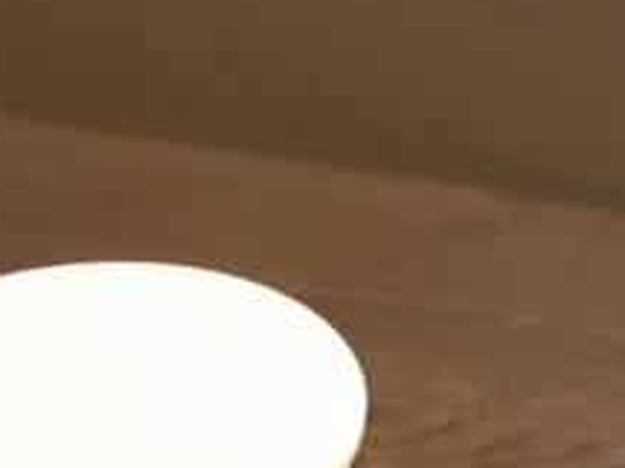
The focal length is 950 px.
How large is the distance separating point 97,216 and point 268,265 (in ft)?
0.356

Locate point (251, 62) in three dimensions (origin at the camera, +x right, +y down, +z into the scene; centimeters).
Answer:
(-3.5, -10.8, 63.7)

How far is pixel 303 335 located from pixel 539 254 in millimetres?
186

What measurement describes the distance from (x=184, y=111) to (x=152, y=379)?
29.3 centimetres

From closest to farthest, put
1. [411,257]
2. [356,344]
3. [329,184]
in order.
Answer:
[356,344]
[411,257]
[329,184]

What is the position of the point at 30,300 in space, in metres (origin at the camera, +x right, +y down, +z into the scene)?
(-0.113, 0.029, 0.425)

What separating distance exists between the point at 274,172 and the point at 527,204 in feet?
0.531

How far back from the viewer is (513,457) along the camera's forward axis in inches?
14.69

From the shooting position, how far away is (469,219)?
0.577m

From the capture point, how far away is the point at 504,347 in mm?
448

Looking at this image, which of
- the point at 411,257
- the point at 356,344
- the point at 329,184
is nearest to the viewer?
the point at 356,344

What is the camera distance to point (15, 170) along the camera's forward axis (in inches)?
24.26

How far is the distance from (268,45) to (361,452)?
0.325 metres

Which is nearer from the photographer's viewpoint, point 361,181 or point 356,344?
point 356,344

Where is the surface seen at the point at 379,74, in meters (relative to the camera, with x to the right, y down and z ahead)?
(0.045, -0.100, 0.613)

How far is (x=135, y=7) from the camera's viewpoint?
0.645 metres

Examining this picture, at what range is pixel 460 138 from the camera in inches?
24.25

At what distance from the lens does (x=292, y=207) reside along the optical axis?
581 mm

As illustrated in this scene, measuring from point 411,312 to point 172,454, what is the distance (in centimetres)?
15.4

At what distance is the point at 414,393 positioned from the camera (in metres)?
0.413

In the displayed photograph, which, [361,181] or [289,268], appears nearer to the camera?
[289,268]

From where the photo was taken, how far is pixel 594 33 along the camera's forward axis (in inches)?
21.99
